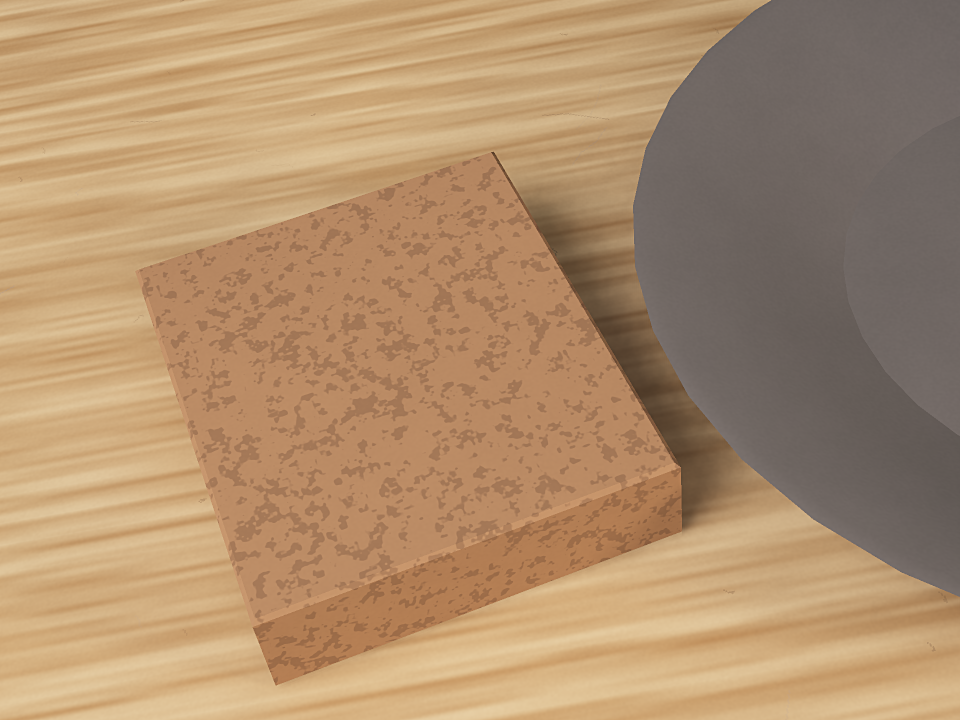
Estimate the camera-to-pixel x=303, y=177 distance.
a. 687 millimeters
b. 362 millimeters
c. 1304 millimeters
b
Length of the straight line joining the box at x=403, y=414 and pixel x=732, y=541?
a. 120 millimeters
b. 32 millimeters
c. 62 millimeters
c
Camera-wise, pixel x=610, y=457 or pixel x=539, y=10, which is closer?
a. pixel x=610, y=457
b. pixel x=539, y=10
a
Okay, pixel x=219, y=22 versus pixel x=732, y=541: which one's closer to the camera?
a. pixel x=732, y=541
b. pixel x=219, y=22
a
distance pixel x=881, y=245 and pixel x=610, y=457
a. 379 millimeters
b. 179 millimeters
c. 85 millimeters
c
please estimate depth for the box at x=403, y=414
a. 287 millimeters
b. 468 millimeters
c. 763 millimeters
a
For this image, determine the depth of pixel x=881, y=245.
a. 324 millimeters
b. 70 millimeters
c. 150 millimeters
a
